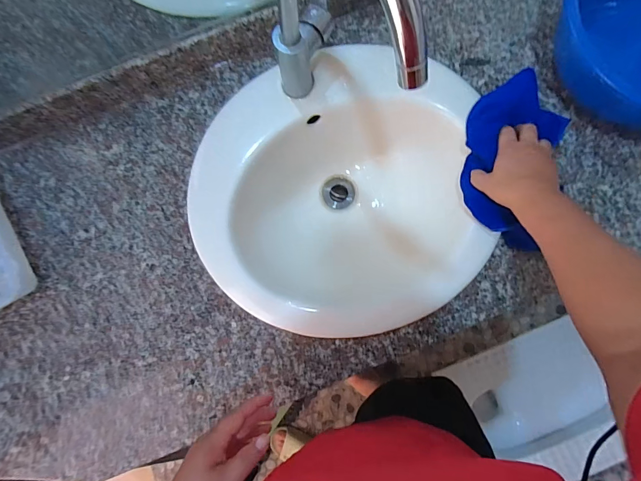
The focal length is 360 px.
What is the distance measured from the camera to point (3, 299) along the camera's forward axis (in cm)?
52.1

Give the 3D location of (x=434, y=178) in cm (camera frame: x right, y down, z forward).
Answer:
(19.0, -10.3, 59.6)

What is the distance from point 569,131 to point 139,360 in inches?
28.34

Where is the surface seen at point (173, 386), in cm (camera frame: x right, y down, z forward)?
(-20.8, 20.8, 50.9)

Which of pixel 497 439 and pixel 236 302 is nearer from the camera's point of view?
pixel 236 302

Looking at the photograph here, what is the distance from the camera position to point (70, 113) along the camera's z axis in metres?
0.551

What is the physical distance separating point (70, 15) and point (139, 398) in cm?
62.7

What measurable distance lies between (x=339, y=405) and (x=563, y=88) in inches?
40.91

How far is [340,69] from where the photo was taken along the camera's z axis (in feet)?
1.800

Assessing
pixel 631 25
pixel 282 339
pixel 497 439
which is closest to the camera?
pixel 282 339

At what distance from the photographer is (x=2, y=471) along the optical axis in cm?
48.9

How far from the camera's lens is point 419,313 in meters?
0.515

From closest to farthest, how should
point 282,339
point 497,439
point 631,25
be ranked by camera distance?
point 282,339 → point 631,25 → point 497,439

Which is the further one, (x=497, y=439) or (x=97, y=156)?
(x=497, y=439)

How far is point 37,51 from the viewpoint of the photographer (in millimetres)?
595

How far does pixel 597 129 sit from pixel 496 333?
675 mm

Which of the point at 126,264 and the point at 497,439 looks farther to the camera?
the point at 497,439

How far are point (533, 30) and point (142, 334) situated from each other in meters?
0.760

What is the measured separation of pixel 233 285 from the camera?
20.66 inches

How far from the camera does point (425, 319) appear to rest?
20.23 inches

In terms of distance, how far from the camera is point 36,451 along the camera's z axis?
493 millimetres

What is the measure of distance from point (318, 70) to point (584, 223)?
40.9cm

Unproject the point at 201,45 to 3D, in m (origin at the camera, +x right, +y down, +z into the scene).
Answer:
(-0.175, -0.287, 0.530)
